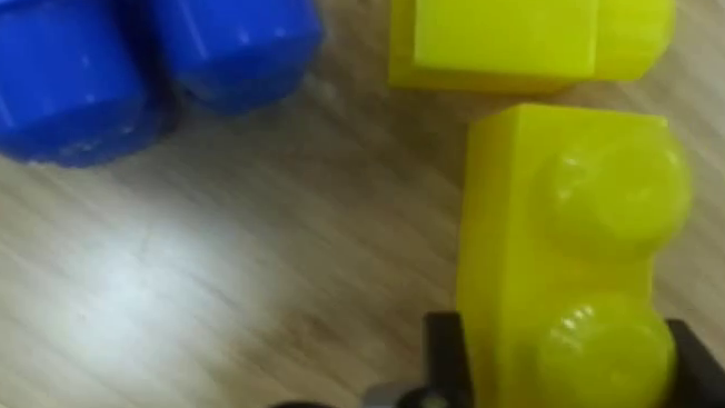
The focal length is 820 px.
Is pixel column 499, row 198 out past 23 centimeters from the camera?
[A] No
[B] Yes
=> A
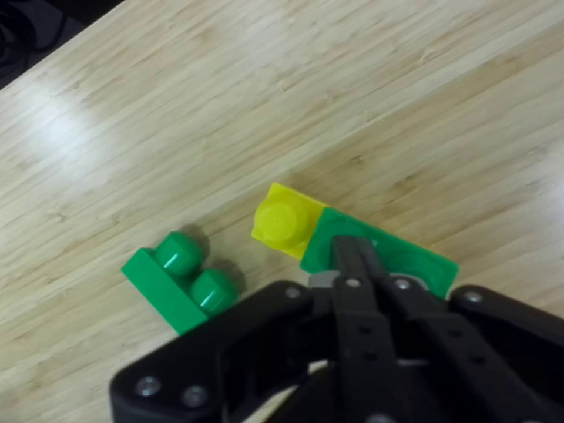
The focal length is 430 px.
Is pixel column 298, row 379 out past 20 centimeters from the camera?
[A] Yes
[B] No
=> B
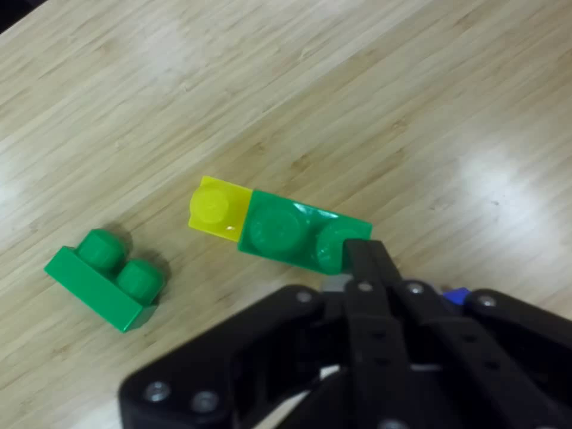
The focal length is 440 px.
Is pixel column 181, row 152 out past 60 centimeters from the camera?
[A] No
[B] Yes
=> A
